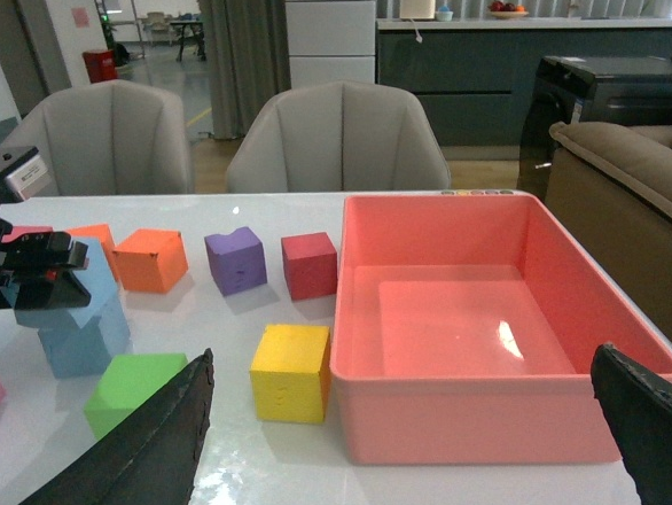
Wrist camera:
### What distance is the held block near (x=98, y=276) from the camera at?
17.0 in

### What's the range from the camera to the surface at (x=368, y=321)?
20.8 in

### Answer this for the image: the surface at (x=616, y=289) closer to the camera than the surface at (x=90, y=87)? (yes/no)
yes

### Which one is farther, camera-wise: the surface at (x=276, y=394) or the surface at (x=606, y=175)?
the surface at (x=606, y=175)

### Checking: how far is the surface at (x=45, y=142) from my camera right now?
41.5 in

